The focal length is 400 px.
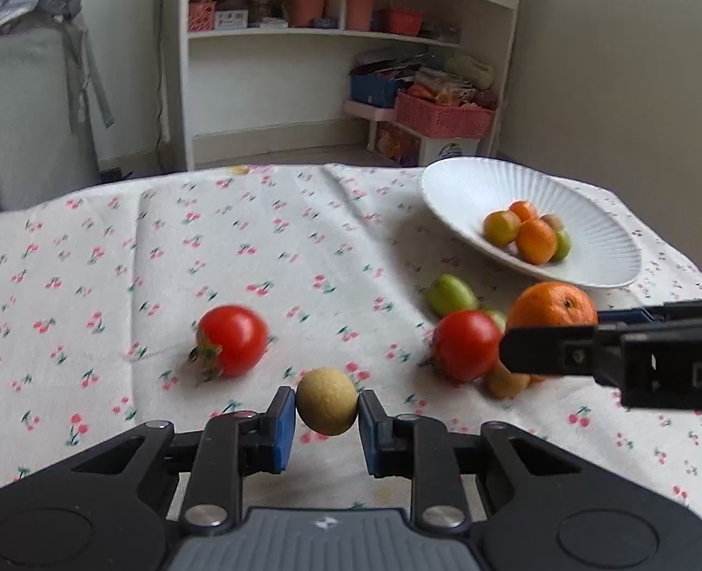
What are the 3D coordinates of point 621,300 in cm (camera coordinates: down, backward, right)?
(1.0, -30.1, 24.2)

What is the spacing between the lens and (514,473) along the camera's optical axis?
0.227 ft

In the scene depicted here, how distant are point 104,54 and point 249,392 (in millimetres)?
1133

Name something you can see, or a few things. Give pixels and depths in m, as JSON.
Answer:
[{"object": "small yellow fruit", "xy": [326, 408], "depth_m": 0.140}]

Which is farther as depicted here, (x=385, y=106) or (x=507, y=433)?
(x=385, y=106)

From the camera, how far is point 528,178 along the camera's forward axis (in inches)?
15.51

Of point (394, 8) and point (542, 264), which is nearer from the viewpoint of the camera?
point (542, 264)

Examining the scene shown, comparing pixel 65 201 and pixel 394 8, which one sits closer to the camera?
pixel 65 201

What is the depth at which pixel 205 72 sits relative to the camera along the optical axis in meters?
1.064

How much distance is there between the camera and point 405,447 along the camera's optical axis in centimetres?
10.0

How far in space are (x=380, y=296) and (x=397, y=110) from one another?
1.129 meters

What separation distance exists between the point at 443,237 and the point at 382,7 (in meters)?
1.222

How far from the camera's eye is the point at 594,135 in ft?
3.305

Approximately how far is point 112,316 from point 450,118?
1.138m

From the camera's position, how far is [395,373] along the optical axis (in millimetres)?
218

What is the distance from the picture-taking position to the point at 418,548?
2.02 inches

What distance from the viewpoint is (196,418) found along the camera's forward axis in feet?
0.589

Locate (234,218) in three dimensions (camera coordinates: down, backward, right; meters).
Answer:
(-0.056, -0.324, -0.096)
